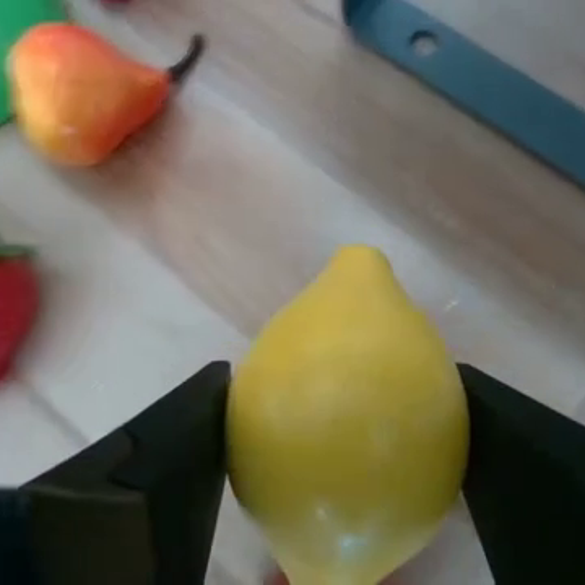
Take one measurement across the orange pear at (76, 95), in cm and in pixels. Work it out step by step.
Physical size ≈ 3.5 cm
Opposite edges: (12, 90), (166, 103)
Apparent size = √((166 - 12)² + (103 - 90)²) = 155 px
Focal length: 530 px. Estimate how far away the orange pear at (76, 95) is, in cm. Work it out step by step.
Distance = focal length · physical size / apparent size = 530 · 3.5 / 155 = 12.0 cm
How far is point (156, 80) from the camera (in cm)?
12.9
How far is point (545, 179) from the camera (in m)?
0.126
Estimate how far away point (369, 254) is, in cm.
10.2
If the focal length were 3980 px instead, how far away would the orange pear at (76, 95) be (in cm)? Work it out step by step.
Distance = focal length · physical size / apparent size = 3980 · 3.5 / 155 = 89.9 cm
